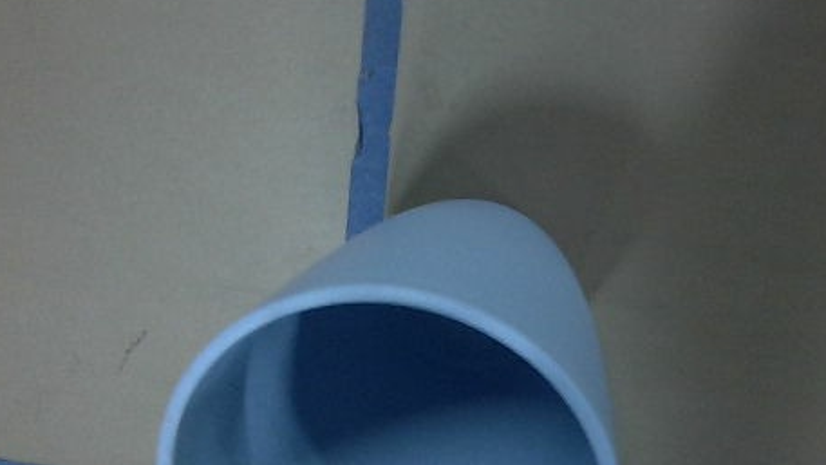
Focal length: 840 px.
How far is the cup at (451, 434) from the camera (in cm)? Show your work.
Real span ≈ 7.6 cm
Edges: (161, 434), (611, 434)
Apparent span = 611 - 161 = 450 px
Depth = focal length × real span / apparent span = 840 × 7.6 / 450 = 14.2 cm
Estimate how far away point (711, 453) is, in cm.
24.9
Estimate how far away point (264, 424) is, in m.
0.175
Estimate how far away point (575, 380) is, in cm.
13.9
